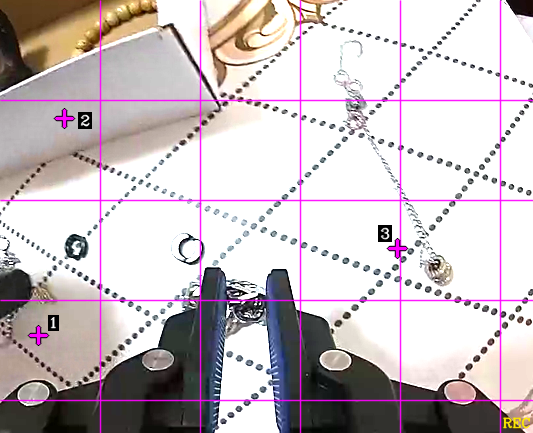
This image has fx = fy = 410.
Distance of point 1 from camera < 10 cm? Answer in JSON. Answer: {"answer": false}
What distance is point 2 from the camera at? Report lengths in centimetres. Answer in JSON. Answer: {"answer_cm": 17.4}
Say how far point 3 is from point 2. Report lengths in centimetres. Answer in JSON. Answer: {"answer_cm": 16.5}
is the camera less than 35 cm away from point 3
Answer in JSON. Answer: {"answer": true}
